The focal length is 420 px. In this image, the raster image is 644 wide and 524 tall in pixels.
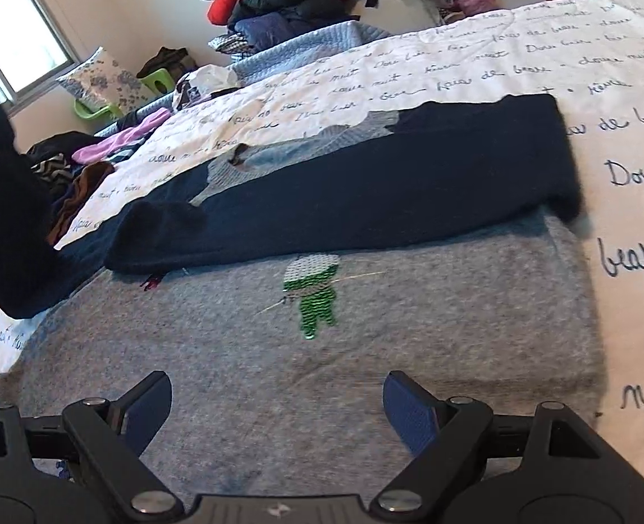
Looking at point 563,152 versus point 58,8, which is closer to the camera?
point 563,152

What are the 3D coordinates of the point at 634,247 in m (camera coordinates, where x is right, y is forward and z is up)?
(0.155, 0.165, 0.009)

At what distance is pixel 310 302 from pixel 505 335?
10.7 cm

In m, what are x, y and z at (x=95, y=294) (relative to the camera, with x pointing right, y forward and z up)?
(-0.206, 0.344, -0.029)

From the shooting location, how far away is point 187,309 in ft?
0.90

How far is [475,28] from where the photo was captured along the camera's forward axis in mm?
510

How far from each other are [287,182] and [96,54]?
2459 millimetres

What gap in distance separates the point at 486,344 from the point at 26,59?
9.179 ft

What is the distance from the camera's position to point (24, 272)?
14.26 inches

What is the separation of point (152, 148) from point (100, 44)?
93.66 inches

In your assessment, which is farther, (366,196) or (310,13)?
(310,13)

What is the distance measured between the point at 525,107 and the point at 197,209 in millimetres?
286

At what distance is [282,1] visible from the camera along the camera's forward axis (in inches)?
60.23

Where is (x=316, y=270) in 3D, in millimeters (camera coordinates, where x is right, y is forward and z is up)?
(-3, 247, -5)

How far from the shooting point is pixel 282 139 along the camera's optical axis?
43.5 cm

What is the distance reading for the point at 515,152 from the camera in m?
0.24

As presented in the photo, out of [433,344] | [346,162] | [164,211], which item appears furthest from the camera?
[164,211]

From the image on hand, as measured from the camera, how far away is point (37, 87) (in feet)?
6.28

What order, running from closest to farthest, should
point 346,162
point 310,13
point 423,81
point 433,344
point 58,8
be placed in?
point 433,344 < point 346,162 < point 423,81 < point 310,13 < point 58,8

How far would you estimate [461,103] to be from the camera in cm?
33.1

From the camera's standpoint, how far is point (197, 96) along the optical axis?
100.4 cm

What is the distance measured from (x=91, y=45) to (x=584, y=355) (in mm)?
3047

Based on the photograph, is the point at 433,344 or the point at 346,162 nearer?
the point at 433,344
